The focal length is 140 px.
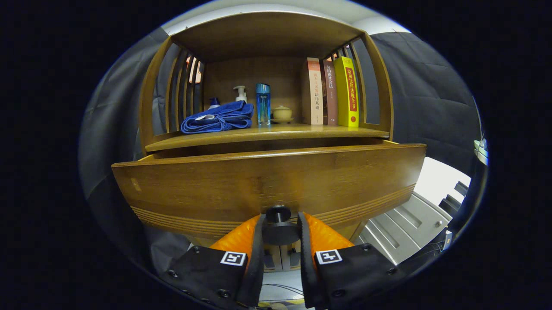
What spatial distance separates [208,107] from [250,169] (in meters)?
0.54

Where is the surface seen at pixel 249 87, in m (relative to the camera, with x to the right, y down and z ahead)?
(-0.128, -0.352, 0.502)

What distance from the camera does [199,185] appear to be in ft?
0.43

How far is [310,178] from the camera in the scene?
143 mm

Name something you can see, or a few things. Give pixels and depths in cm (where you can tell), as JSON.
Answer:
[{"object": "knob", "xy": [278, 224]}, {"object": "drawer", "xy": [267, 181], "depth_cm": 13.8}, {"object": "shelf", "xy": [267, 131], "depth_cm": 23.7}, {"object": "small bottle", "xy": [214, 102], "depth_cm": 47.2}, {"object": "pump bottle", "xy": [240, 93], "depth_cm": 48.0}]

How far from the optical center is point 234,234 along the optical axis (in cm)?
10.0

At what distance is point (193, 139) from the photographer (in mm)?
213

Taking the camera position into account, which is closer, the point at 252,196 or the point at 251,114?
the point at 252,196

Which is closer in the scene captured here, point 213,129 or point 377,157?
point 377,157

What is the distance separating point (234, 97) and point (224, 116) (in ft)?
0.89

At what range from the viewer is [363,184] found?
15.7 cm

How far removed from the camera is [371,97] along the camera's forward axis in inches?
31.39

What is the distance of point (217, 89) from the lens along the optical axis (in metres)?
0.48

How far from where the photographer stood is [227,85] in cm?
48.6

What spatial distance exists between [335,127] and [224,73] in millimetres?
526

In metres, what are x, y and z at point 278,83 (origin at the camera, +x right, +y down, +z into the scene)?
(-0.006, -0.373, 0.512)

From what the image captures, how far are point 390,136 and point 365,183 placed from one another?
0.648ft

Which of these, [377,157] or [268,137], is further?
[268,137]
